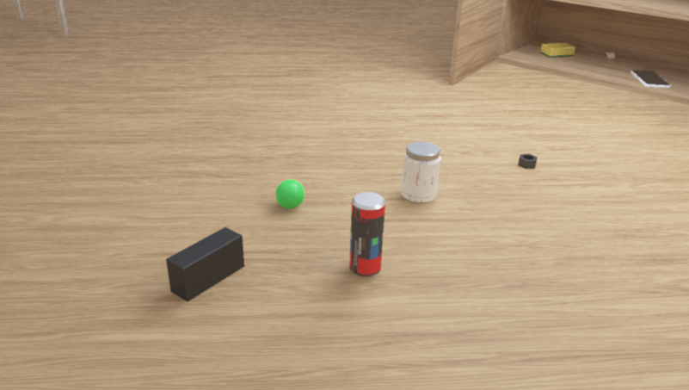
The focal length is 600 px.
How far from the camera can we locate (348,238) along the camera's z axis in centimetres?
107.7

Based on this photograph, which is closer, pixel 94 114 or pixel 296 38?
pixel 94 114

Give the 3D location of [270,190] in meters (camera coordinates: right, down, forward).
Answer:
(-0.153, -0.009, 1.228)

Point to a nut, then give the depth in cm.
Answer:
(527, 161), 133.9 cm

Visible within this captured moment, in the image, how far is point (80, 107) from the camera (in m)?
1.62

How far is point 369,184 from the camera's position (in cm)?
126.3

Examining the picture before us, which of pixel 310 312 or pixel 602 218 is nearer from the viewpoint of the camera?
pixel 310 312

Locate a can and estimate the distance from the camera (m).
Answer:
(366, 233), 0.929 m

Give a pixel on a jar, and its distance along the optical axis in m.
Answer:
(421, 172), 1.158 m

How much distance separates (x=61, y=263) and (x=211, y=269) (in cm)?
27.0

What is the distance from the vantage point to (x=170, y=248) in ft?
3.39

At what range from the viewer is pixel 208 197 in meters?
1.20

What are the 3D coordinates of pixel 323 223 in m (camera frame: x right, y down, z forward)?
(-0.039, 0.053, 1.119)

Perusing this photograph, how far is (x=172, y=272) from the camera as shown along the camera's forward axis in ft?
2.95

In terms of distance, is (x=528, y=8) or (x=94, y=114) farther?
(x=528, y=8)

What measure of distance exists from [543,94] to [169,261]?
1330 millimetres

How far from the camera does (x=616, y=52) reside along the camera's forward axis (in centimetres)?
213.2

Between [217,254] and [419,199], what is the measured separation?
44.2 cm

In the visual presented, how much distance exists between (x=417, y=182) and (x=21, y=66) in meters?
1.46

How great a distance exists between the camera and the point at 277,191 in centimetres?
114.1

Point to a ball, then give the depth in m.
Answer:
(290,194), 1.129 m
